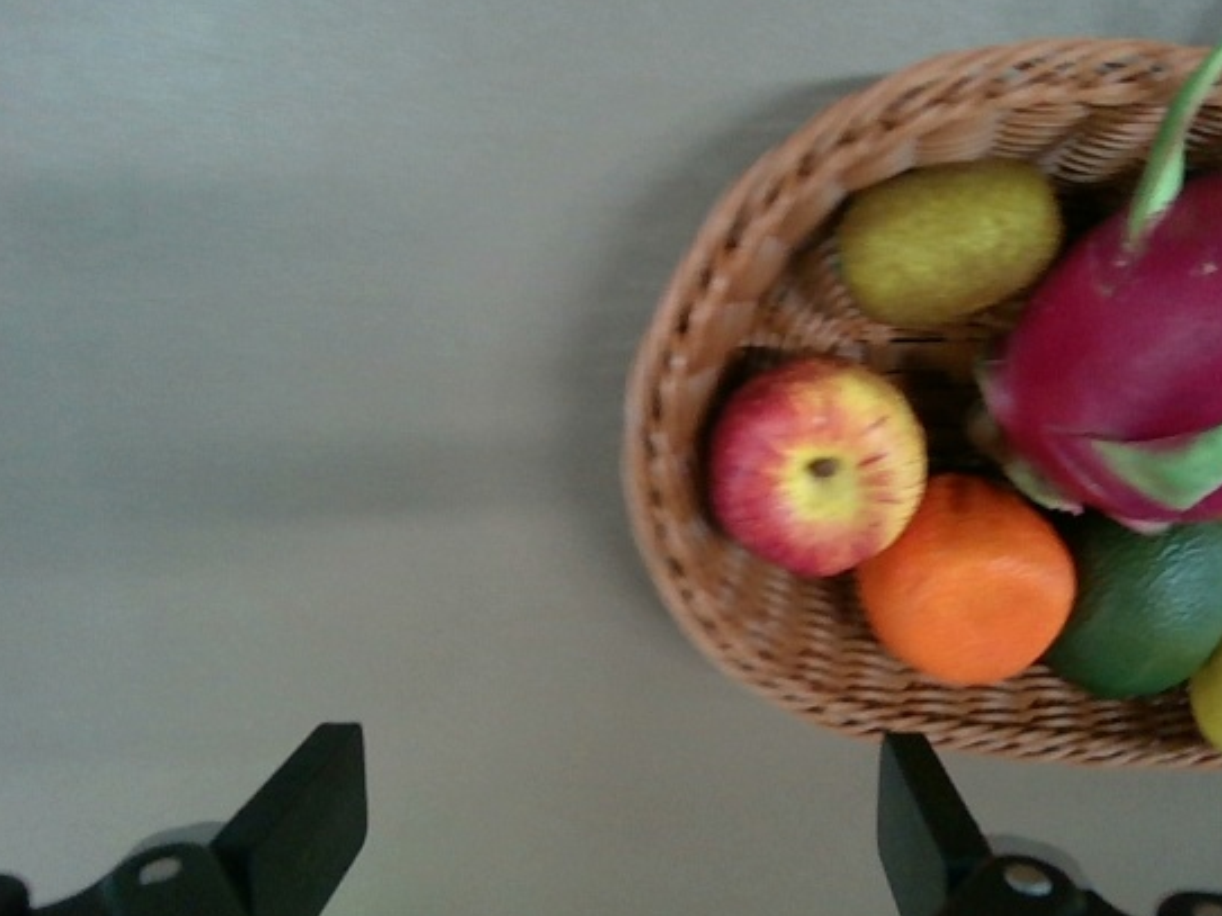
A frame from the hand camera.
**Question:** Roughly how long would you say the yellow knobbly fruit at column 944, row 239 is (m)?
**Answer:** Approximately 0.064 metres.

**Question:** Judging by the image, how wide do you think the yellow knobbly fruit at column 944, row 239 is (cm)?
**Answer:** Approximately 4.5 centimetres.

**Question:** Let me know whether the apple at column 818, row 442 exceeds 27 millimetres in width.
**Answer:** Yes.

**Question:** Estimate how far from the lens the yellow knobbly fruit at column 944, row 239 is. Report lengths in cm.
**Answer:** Approximately 25.0 centimetres.

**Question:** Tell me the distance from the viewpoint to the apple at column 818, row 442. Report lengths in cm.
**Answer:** Approximately 26.9 centimetres.

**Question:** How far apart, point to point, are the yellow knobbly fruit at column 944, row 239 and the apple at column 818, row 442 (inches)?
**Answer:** Approximately 2.7 inches.

